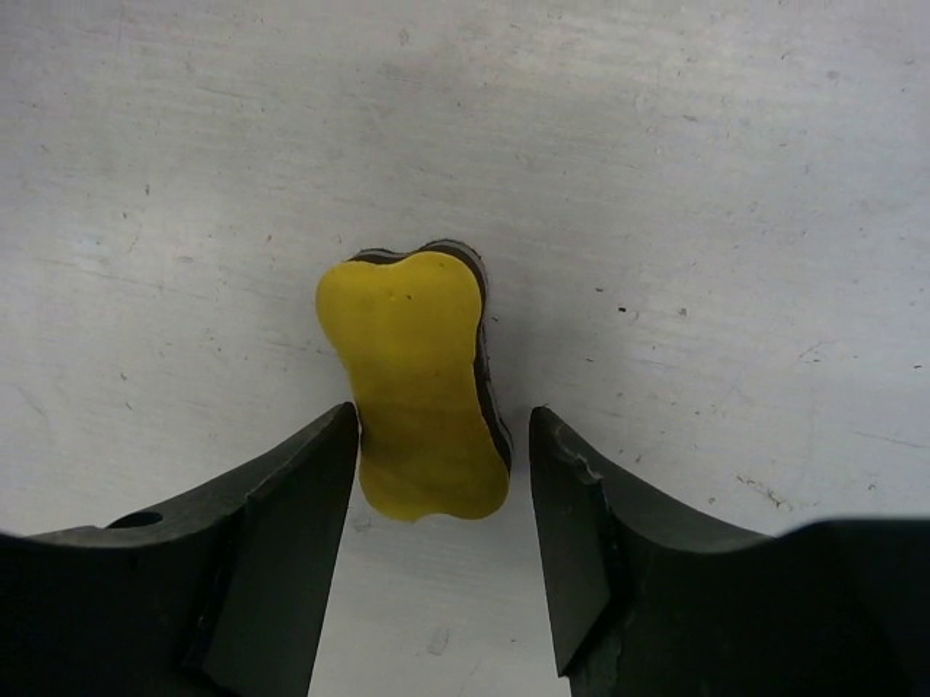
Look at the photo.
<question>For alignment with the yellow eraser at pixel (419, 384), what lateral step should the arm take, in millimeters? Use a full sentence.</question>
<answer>The lateral offset of the yellow eraser at pixel (419, 384) from the gripper fingertips is 5mm left.</answer>
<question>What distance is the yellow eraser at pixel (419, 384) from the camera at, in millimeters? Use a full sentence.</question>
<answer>The distance from the camera to the yellow eraser at pixel (419, 384) is 138mm.</answer>
